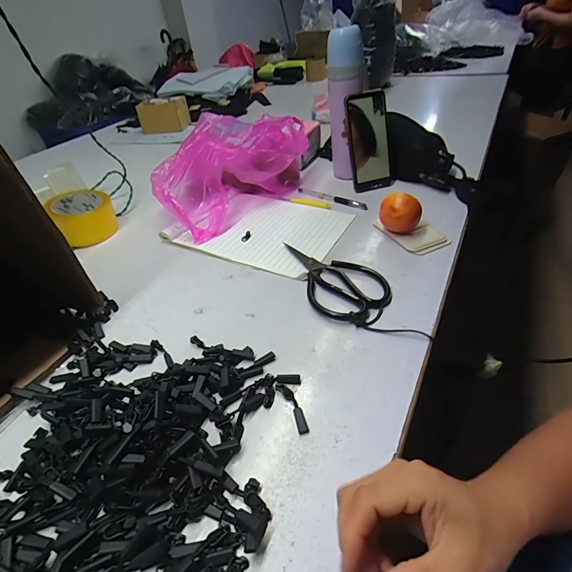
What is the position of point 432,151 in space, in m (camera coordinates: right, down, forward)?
(0.276, -0.253, 0.641)

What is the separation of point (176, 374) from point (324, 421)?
15.0cm

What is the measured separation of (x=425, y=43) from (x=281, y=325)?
6.781 ft

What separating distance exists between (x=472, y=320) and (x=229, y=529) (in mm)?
2008

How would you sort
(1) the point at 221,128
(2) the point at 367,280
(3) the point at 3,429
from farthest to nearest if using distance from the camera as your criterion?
(1) the point at 221,128 > (2) the point at 367,280 > (3) the point at 3,429

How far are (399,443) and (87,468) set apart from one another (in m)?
0.261

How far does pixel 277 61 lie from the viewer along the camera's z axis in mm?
1591

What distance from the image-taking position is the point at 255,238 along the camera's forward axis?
551 millimetres

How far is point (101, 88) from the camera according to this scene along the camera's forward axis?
222.6 cm

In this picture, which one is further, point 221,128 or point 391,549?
point 221,128

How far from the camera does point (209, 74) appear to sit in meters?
1.248

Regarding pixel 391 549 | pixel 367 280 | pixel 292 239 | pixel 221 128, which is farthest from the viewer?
pixel 221 128

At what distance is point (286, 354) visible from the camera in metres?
0.370

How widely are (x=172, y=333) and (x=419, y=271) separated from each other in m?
0.328

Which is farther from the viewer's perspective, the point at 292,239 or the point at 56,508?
the point at 292,239

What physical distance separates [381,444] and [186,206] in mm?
458

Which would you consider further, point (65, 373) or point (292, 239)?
point (292, 239)

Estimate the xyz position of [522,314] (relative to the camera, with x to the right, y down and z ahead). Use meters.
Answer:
(1.274, 0.155, 1.830)

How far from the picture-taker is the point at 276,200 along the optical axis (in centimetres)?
64.4

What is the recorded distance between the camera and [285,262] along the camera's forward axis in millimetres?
491

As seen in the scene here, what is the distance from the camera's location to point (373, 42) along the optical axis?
116.0 cm

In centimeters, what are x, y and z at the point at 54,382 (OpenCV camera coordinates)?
(-25.4, 10.6, 37.3)

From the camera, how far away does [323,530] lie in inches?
9.76
